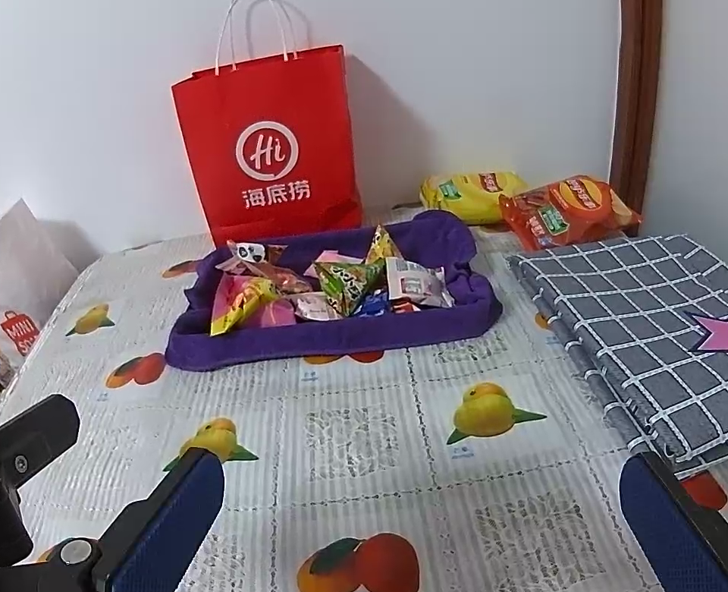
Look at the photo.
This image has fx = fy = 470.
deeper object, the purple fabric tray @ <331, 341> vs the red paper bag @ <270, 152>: red paper bag
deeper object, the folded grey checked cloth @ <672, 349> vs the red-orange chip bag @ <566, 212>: red-orange chip bag
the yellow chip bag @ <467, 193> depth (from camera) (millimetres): 663
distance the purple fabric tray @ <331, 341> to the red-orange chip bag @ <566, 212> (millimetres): 360
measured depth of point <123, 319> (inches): 23
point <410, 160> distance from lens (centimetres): 74
